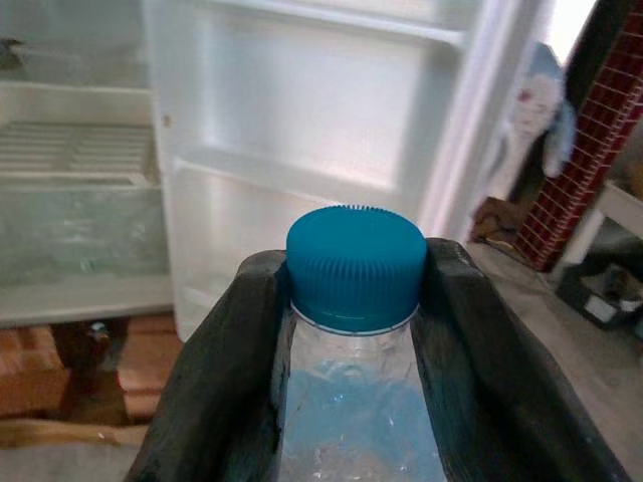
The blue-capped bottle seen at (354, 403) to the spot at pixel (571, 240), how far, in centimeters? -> 156.3
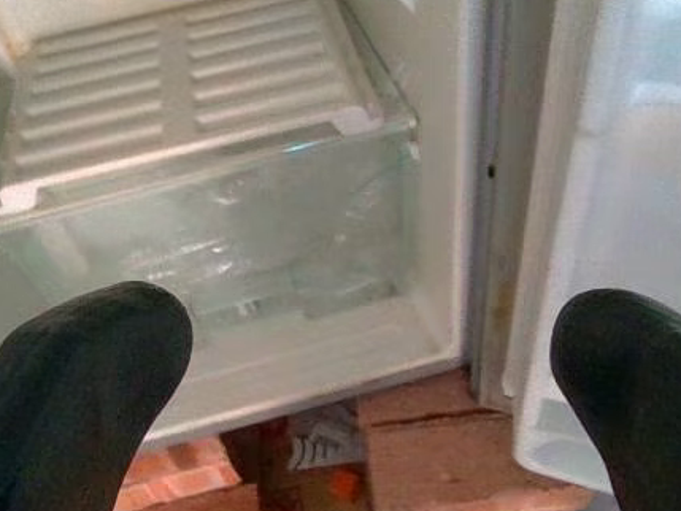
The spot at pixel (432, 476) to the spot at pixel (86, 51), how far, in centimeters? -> 52.3
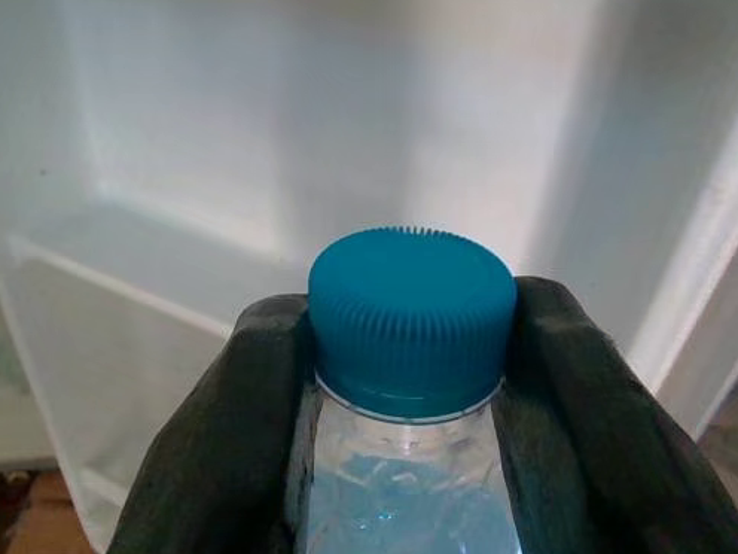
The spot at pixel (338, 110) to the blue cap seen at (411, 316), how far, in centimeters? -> 21.2
